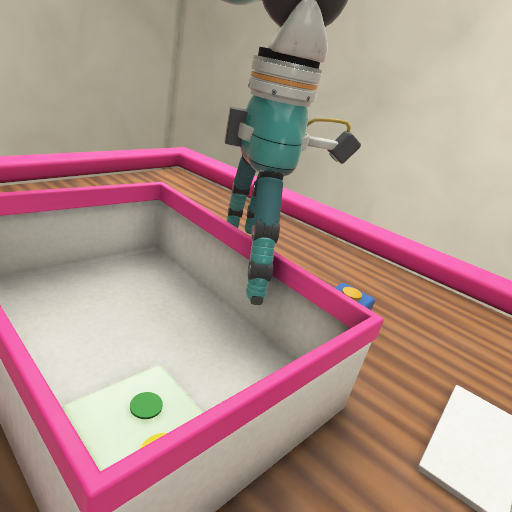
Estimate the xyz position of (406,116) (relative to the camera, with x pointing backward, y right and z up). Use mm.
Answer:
(-1891, 712, 660)

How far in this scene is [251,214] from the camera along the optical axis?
46.2 cm

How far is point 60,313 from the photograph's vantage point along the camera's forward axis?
36.0cm

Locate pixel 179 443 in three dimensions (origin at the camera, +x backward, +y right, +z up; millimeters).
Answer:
(-170, -33, -80)

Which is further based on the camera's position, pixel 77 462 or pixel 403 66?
pixel 403 66

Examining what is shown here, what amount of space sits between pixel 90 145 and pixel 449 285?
2394mm

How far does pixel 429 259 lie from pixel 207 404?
16.73 inches

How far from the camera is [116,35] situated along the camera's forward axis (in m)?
2.30

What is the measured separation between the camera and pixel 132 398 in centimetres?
27.9

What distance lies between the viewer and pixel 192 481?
19.4 centimetres

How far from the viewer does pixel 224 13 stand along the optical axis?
7.750 ft

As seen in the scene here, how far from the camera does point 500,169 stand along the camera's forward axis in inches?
67.49

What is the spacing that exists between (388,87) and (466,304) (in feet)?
5.42

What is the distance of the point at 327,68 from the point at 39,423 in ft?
7.24

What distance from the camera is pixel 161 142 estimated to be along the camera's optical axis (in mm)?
2877

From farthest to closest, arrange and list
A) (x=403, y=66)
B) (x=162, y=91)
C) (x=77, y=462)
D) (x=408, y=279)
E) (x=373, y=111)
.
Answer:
(x=162, y=91), (x=373, y=111), (x=403, y=66), (x=408, y=279), (x=77, y=462)

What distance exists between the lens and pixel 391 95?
190.9 centimetres

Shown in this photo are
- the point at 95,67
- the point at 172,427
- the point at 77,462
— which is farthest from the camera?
the point at 95,67

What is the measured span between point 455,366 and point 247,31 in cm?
236.3

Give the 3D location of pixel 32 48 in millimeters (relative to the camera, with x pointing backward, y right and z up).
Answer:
(-1997, -1117, 1037)

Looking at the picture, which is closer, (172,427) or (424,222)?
(172,427)

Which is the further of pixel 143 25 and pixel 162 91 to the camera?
pixel 162 91

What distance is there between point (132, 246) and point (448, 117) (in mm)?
1761
